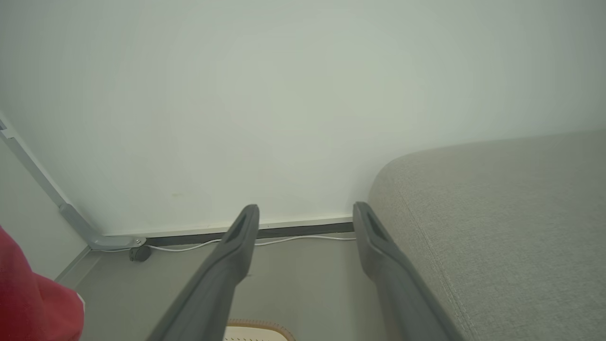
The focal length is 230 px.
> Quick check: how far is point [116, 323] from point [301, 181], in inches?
25.2 inches.
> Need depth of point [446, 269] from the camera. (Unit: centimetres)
25.1 centimetres.
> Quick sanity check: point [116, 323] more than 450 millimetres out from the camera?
Yes.
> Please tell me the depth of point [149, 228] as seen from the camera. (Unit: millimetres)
820 millimetres.
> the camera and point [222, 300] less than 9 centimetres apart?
Yes.
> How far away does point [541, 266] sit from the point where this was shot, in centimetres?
20.7 centimetres.
